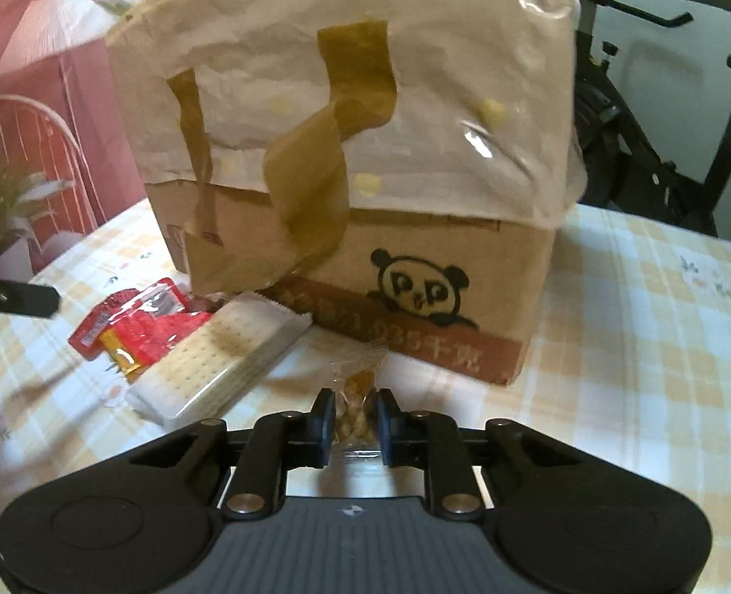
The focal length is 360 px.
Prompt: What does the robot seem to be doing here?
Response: It seems to be picking up or moving small packaged items on a table beside a cardboard box.

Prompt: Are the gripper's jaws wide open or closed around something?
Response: They are nearly closed, holding a small clear packet between the fingertips.

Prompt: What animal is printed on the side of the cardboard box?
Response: A cartoon panda is printed on it in dark ink.

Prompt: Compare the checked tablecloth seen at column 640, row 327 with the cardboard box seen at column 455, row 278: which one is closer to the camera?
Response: The cardboard box

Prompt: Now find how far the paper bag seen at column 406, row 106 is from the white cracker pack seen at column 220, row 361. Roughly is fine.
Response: 0.15 m

